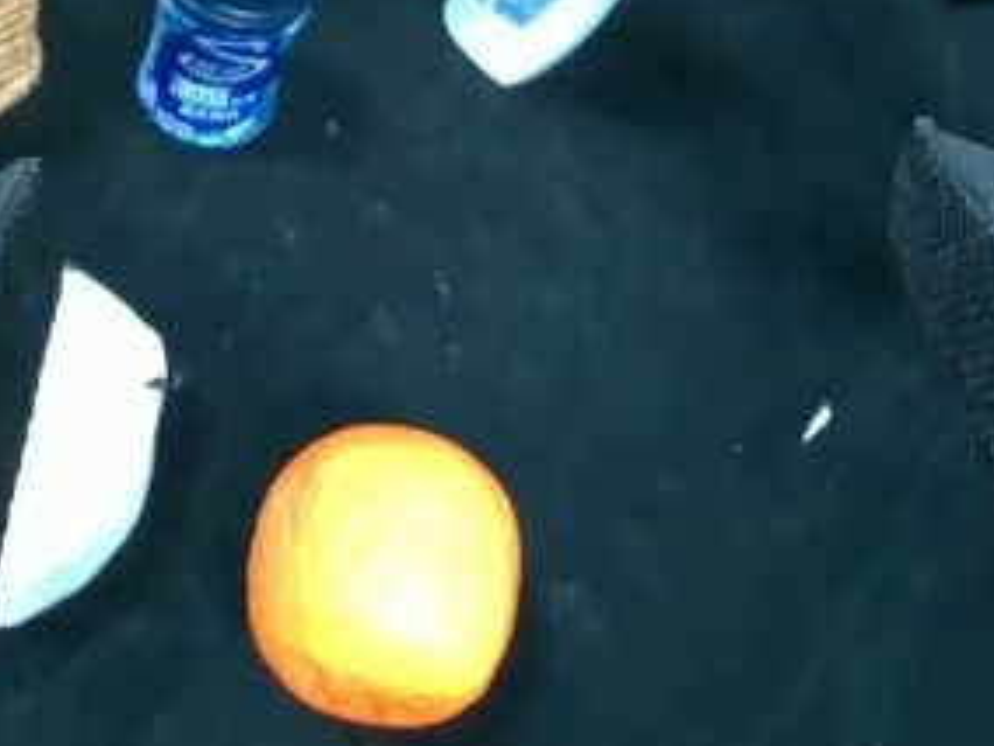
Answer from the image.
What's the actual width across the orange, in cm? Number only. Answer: 7
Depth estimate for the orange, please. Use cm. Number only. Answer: 27
